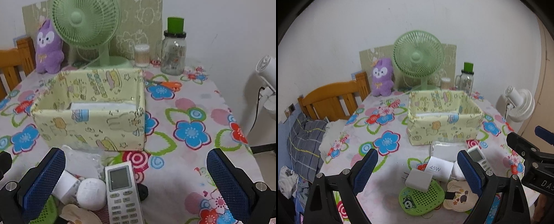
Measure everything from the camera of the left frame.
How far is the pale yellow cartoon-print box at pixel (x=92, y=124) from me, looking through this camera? Close to 26.3 cm.
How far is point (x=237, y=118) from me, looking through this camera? Close to 85.4 cm.
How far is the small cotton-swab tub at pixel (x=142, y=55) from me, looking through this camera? Close to 58.0 cm.
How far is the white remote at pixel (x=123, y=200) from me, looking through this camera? Close to 21.5 cm.
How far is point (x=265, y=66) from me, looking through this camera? Close to 50.2 cm.
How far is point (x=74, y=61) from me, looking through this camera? Close to 67.5 cm.
